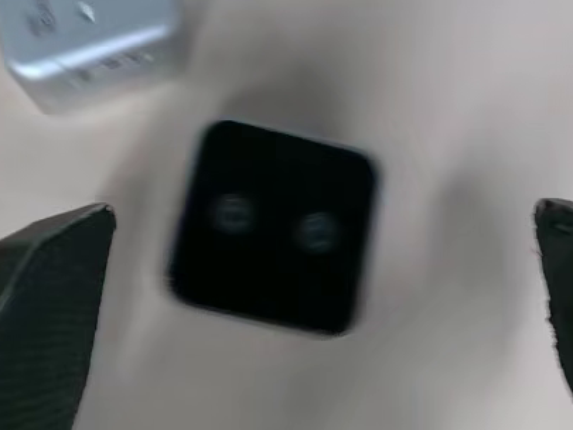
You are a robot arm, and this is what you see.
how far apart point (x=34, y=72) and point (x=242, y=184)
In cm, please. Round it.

Around 5 centimeters, point to point.

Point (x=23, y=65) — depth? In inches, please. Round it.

5 inches, roughly.

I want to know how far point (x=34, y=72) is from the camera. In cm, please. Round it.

Depth: 12 centimeters.

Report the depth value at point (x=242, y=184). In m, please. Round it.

I'd say 0.12 meters.

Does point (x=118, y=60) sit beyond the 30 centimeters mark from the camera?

No

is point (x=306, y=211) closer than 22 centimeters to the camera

Yes

